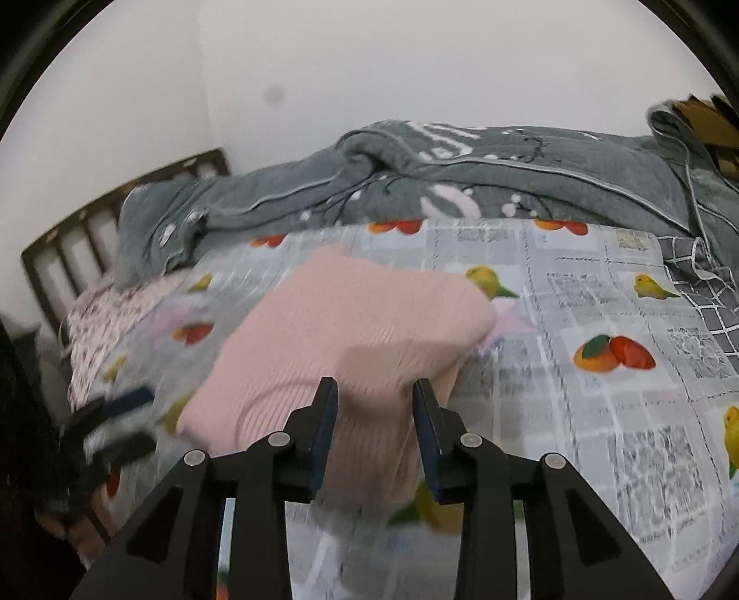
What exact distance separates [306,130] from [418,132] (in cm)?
52.7

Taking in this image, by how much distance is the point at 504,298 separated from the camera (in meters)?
0.293

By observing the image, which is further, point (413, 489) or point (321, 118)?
point (321, 118)

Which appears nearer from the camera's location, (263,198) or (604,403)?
(604,403)

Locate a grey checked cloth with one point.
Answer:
(702, 286)

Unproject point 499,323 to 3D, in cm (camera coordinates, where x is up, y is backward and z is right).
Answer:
(-0.9, -26.1, 12.1)

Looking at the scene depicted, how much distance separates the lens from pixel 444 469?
0.072m

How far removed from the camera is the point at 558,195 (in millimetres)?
328

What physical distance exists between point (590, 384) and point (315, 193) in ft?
1.692

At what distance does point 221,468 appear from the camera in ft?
0.218

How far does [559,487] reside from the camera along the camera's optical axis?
5.4 cm

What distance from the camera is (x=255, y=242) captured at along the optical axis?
1.646ft

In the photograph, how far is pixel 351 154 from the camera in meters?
0.457

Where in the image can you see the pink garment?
[351,323]

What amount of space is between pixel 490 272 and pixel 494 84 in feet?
2.032

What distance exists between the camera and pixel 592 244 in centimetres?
29.1

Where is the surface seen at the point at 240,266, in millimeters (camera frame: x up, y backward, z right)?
(89, -476, -246)

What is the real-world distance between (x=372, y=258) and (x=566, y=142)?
0.432 m

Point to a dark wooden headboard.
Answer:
(115, 222)

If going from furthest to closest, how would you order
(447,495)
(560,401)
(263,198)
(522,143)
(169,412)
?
(263,198), (522,143), (169,412), (560,401), (447,495)
